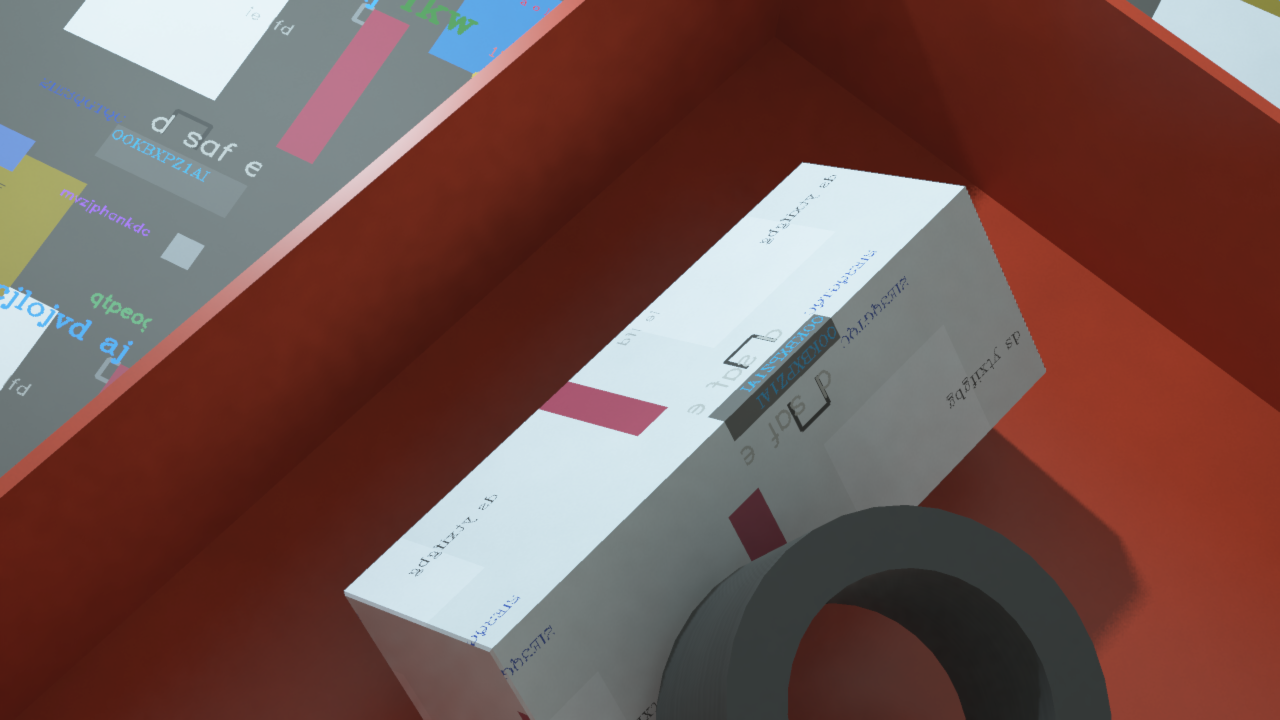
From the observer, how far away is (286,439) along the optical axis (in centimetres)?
82.4

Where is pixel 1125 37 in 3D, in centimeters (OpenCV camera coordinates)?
(14.0, -9.3, 81.2)

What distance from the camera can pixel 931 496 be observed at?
2.804ft

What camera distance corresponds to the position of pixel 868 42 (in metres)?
0.902

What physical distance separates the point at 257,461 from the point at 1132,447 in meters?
0.267

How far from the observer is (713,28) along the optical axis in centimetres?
88.7

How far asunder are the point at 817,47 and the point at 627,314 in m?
0.117

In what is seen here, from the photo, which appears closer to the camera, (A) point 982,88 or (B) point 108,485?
(B) point 108,485

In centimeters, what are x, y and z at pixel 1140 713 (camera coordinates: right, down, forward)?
(14.6, 10.3, 82.4)

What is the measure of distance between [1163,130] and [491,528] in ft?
0.767

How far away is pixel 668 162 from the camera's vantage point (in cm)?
90.9

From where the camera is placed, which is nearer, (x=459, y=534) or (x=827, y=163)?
(x=459, y=534)

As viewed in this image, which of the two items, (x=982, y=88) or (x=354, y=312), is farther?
(x=982, y=88)

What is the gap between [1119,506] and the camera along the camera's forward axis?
85.8 cm

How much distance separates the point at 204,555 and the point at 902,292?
21.8cm

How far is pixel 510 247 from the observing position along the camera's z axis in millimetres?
869

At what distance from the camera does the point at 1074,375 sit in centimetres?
88.0
